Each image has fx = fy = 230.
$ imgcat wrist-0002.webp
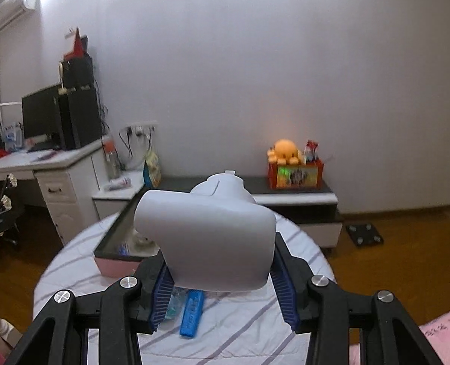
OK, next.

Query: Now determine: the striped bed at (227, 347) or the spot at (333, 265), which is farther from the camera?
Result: The spot at (333, 265)
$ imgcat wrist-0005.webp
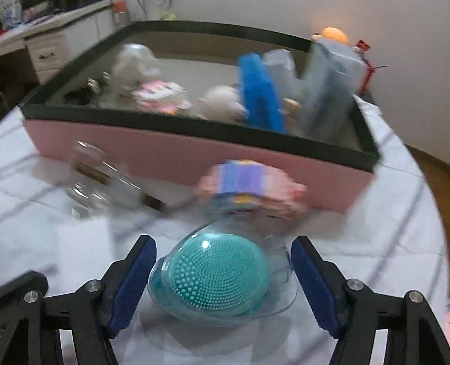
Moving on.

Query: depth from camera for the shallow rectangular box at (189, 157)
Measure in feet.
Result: 0.5 feet
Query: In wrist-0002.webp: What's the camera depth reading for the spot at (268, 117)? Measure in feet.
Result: 4.6 feet
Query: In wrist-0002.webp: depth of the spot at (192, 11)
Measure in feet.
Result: 3.7 feet
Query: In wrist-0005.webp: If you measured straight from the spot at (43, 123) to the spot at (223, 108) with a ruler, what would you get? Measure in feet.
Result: 0.5 feet
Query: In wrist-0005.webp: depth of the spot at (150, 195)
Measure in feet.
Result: 0.5 feet
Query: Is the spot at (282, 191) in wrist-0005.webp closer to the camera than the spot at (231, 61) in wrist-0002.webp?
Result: Yes
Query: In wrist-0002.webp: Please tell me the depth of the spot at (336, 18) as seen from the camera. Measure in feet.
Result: 3.6 feet
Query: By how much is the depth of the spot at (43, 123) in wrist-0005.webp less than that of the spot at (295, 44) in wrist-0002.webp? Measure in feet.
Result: 3.5 feet
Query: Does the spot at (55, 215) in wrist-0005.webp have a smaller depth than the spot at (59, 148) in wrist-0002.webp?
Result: Yes
